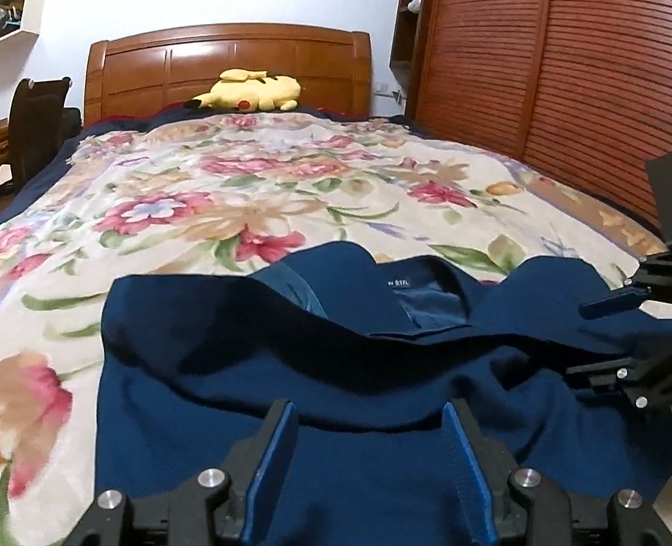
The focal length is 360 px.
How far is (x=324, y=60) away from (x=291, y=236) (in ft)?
5.08

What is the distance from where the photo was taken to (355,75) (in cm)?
170.6

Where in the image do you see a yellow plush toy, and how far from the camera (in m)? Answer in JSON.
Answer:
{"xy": [250, 91], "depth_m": 1.373}

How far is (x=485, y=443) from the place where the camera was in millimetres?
83

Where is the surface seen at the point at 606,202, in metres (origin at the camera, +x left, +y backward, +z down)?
(-0.635, -0.676, -0.193)

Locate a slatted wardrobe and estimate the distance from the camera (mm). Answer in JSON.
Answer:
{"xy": [581, 73], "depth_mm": 743}

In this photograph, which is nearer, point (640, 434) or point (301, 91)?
point (640, 434)

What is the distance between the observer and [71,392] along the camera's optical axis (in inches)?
8.46

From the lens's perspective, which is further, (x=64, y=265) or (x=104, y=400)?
(x=64, y=265)

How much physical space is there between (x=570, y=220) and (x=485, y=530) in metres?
0.70

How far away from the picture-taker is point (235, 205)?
0.56 meters

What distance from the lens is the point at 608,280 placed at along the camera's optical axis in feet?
1.41

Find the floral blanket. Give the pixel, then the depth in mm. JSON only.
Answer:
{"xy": [200, 207], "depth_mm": 549}

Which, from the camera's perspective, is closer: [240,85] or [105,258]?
[105,258]

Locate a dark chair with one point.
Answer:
(38,125)

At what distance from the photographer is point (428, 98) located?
148.1 cm

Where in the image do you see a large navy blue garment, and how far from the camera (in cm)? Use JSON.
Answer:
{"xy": [376, 372], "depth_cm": 19.9}

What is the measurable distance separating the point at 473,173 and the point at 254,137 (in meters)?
0.77

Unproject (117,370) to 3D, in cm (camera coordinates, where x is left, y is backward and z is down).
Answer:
(14.9, -20.5, 6.0)

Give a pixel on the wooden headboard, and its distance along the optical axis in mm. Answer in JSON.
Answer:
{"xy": [229, 61], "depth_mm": 1456}

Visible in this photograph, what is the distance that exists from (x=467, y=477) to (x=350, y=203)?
1.755 feet

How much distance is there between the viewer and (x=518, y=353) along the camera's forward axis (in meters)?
0.20

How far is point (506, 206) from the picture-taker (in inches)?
26.14
